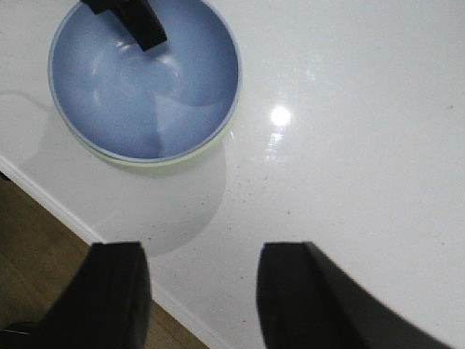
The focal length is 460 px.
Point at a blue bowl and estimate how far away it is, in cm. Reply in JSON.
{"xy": [152, 106], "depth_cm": 37.7}
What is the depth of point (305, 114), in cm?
38.9
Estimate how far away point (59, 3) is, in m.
0.459
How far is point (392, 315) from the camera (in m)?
0.077
